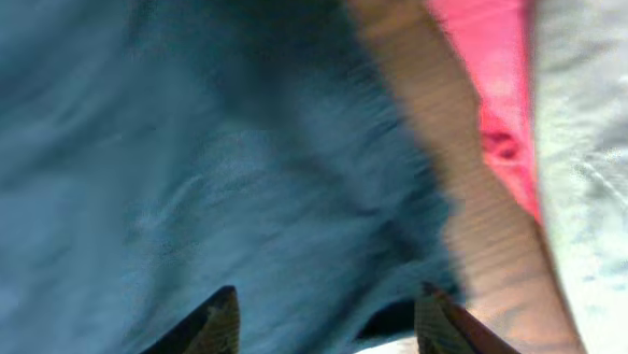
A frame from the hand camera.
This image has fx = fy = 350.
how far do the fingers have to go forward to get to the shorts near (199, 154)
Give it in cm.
10 cm.
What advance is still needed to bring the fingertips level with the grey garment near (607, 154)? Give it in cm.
9 cm.
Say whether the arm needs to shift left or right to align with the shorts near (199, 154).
Left.
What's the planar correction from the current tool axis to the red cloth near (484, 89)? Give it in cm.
Right by 8 cm, up by 4 cm.
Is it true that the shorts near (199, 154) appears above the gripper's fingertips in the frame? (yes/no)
Yes.
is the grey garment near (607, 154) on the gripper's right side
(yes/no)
Yes.
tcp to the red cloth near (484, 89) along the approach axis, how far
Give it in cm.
10 cm.
